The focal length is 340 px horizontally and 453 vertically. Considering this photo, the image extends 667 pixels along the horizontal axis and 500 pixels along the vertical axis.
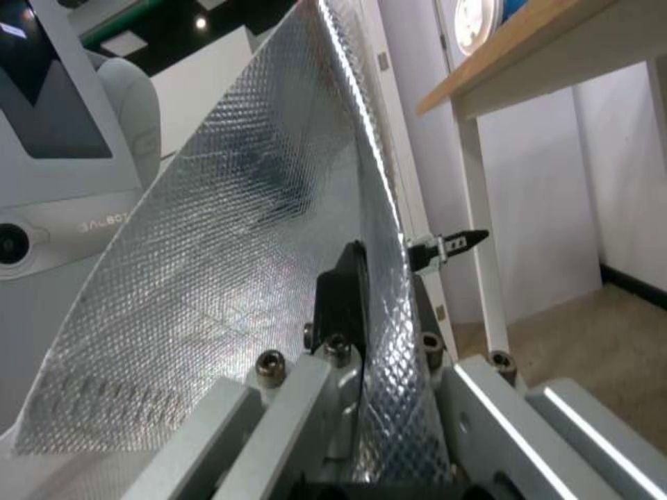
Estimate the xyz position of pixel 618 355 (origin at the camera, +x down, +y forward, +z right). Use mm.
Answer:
(235, 1012, 850)

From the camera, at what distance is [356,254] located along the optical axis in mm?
132

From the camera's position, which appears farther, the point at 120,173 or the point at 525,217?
the point at 525,217

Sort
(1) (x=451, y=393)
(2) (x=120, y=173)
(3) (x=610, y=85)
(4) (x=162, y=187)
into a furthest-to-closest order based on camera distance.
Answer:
1. (3) (x=610, y=85)
2. (2) (x=120, y=173)
3. (4) (x=162, y=187)
4. (1) (x=451, y=393)

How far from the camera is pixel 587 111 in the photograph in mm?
1170

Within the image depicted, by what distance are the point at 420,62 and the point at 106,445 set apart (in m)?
1.201

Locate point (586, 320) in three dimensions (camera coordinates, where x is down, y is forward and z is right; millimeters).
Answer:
(182, 1191, 890)

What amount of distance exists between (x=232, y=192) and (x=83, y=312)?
0.241ft

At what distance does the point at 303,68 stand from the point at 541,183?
1343 millimetres

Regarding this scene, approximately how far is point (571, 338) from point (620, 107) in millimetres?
575

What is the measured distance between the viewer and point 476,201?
2.772 ft

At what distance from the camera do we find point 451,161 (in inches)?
50.43

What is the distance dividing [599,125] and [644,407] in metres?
0.691

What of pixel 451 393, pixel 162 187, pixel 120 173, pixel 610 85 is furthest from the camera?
pixel 610 85

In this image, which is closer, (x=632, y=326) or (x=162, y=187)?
(x=162, y=187)

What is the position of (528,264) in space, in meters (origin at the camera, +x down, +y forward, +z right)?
(0.037, 1.296, 0.740)

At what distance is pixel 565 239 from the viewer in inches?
49.97

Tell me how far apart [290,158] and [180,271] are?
0.065 metres

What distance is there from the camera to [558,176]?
1229 mm

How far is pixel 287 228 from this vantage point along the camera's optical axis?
169 mm

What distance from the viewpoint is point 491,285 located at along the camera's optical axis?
878mm

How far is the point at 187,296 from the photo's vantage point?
161mm
